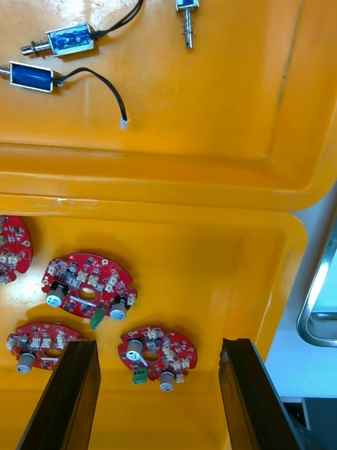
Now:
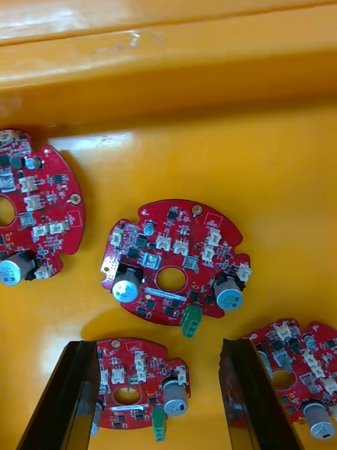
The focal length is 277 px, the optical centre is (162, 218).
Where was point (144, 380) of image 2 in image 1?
[62, 348]
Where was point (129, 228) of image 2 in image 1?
[61, 264]
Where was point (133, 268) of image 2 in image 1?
[62, 285]
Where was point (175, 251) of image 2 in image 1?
[88, 283]
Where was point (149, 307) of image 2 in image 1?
[72, 306]
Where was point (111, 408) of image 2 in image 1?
[41, 358]
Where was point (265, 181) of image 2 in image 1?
[155, 246]
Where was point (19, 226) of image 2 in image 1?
out of view
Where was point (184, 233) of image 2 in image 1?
[96, 272]
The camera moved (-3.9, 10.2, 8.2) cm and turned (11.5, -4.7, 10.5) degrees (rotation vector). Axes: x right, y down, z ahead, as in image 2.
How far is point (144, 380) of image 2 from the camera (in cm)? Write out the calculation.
Match in image 1: (62, 348)
Lens distortion: small
With the camera's turn undone = (62, 348) rotated by (-11.5, 4.7, -10.5) degrees = (109, 436)
Shift in y = 436 - 380 = 56 px
Pixels from centre = 436 - 218 = 218 px
Depth = (focal length * move down - pixels from centre * move ahead) / shift = (277 * 10.2 - 218 * 8.2) / 56 = (2825.4 - 1787.6) / 56 = 1037.8 / 56 = 18.5 cm
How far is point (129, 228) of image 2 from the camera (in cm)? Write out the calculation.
Match in image 1: (61, 264)
Lens distortion: small
With the camera's turn undone = (61, 264) rotated by (-11.5, 4.7, -10.5) degrees = (96, 338)
Shift in y = 338 - 228 = 110 px
Pixels from centre = 338 - 218 = 120 px
Depth = (focal length * move down - pixels from centre * move ahead) / shift = (277 * 10.2 - 120 * 8.2) / 110 = (2825.4 - 984) / 110 = 1841.4 / 110 = 16.7 cm
